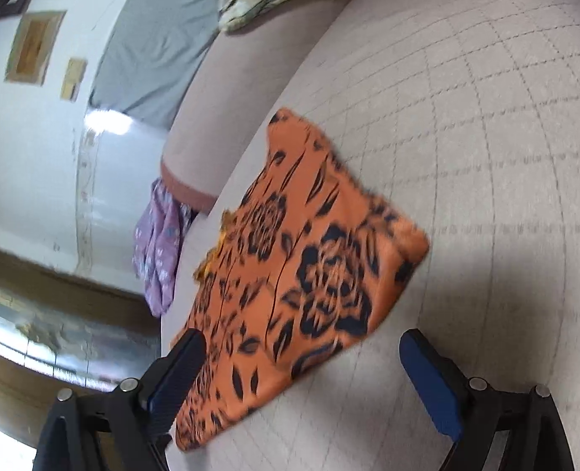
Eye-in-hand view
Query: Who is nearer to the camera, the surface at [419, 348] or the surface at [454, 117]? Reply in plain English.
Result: The surface at [419, 348] and the surface at [454, 117] differ in depth, and the closer of them is the surface at [419, 348].
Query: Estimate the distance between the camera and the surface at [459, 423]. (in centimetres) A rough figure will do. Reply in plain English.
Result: In camera coordinates, the surface at [459, 423] has a depth of 5 centimeters.
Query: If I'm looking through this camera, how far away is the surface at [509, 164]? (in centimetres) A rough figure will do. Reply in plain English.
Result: The depth at the surface at [509, 164] is 9 centimeters.
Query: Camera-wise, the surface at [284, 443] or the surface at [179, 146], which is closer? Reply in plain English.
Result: Between the surface at [284, 443] and the surface at [179, 146], the one that comes first in depth is the surface at [284, 443].
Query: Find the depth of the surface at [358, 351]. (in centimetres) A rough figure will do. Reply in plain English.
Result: From the look of it, the surface at [358, 351] is 14 centimeters from the camera.
